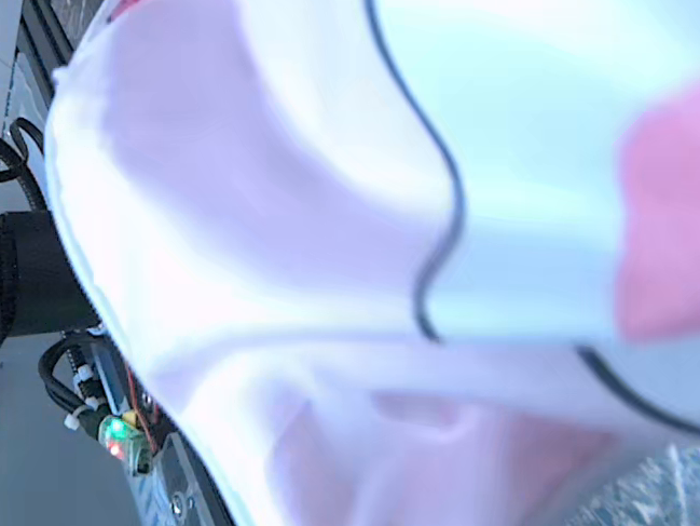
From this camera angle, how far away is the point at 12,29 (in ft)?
1.925

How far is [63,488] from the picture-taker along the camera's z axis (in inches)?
20.08

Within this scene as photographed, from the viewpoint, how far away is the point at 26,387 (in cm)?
58.4

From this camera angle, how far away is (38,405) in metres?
0.556
